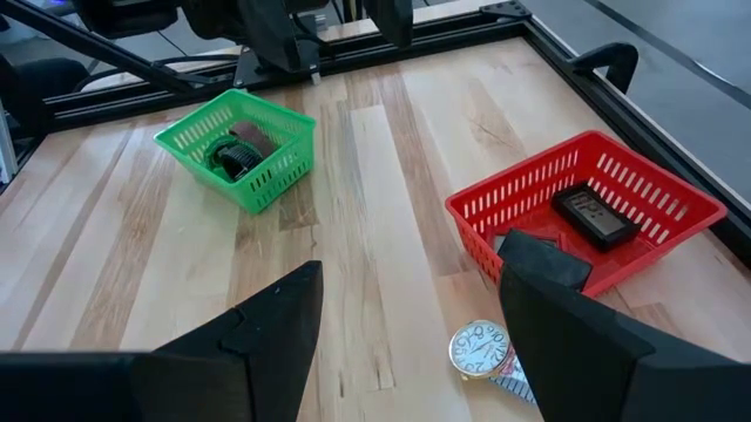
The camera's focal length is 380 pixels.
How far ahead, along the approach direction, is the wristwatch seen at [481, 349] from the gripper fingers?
10.3 cm
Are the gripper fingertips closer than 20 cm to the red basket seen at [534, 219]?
no
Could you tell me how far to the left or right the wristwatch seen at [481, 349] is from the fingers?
right by 5.8 cm
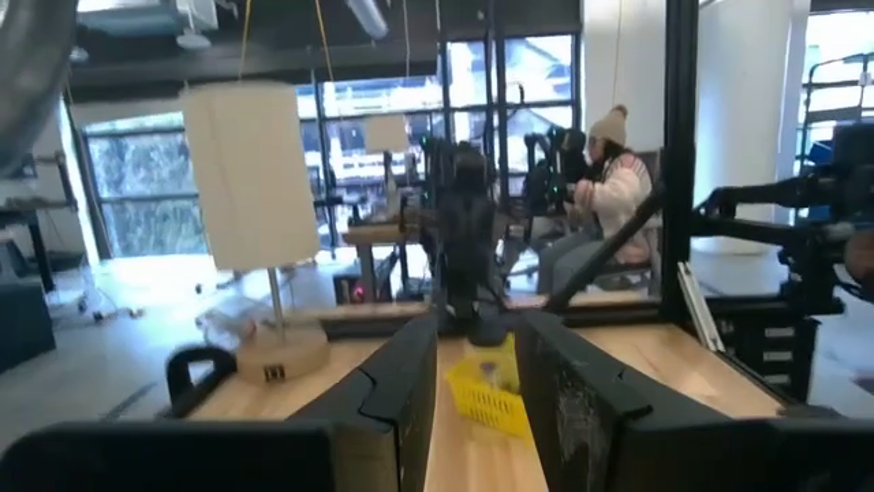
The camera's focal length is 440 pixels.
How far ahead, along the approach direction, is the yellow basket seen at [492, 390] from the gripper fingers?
29.7 cm
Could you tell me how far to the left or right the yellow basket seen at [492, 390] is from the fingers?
right by 4.5 cm
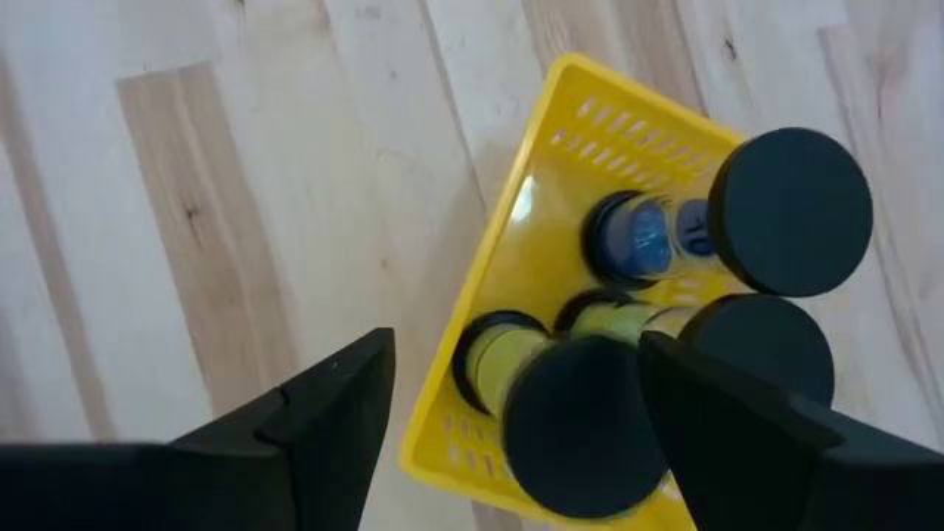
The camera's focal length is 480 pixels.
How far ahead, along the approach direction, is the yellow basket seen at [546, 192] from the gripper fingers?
12.2 cm
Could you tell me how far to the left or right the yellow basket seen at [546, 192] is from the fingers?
right by 2.3 cm
